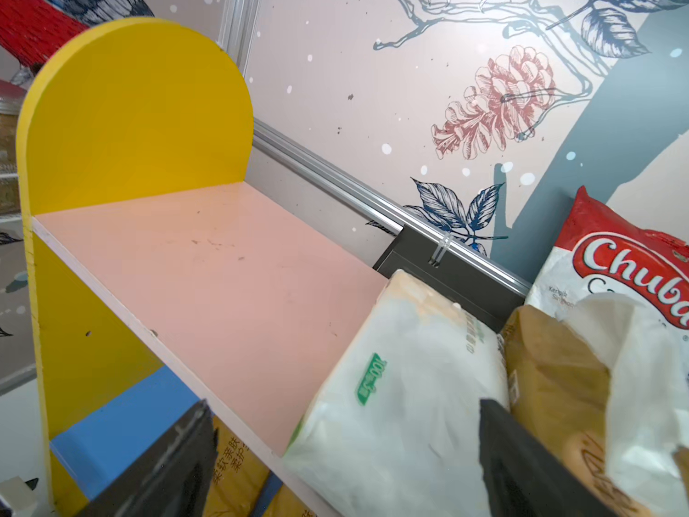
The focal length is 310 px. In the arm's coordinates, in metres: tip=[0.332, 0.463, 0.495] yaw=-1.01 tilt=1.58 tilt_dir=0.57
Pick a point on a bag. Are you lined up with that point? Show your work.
Bag: at (641, 276)
Going straight down, the gripper lands: below the picture
Offset right in the picture ≈ 0.342 m
Offset up in the picture ≈ 0.233 m
Picture right, in the arm's axes = (cos(yaw), sin(yaw)) = (cos(-1.01), sin(-1.01)) = (0.532, -0.847)
Picture up, in the arm's axes = (-sin(yaw), cos(yaw)) = (0.847, 0.532)
Move = offset right · picture right + offset up · picture up = 0.342 · (0.532, -0.847) + 0.233 · (0.847, 0.532) = (0.379, -0.166) m
Target = tip + move = (0.332, 0.463) + (0.379, -0.166) = (0.711, 0.297) m
Length of the move = √(0.379² + (-0.166)²) = 0.414 m
Lined up (within 0.02 m)? 0.414 ≥ 0.02, so no
